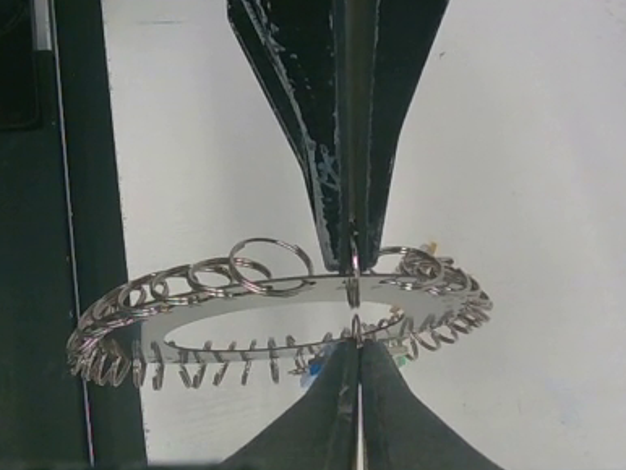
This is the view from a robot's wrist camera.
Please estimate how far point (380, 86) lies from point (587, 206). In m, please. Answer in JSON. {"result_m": 0.437}
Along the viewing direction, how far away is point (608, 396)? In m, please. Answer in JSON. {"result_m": 0.468}
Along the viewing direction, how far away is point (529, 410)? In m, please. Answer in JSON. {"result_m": 0.457}
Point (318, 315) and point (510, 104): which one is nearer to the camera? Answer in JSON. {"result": "point (318, 315)"}
